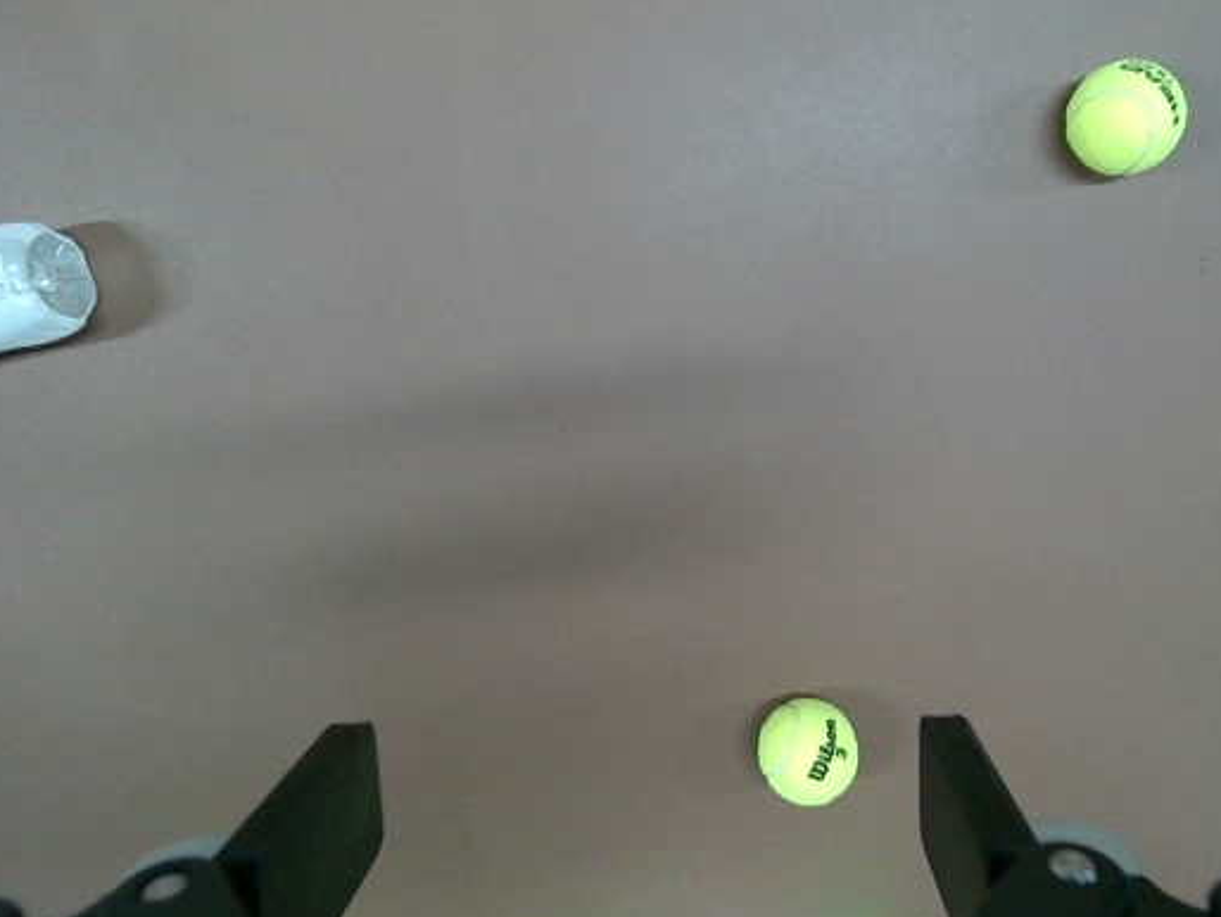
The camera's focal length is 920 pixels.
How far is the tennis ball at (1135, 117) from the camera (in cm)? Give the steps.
Actual size ≈ 6.7 cm
Endpoints: (1065, 117), (1186, 117)
Size in the image = 1186 − 1065 = 121 px
Depth = focal length × actual size / size in the image = 920 × 6.7 / 121 = 50.9 cm
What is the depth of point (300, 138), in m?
0.59
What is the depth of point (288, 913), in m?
0.12
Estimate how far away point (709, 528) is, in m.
0.63
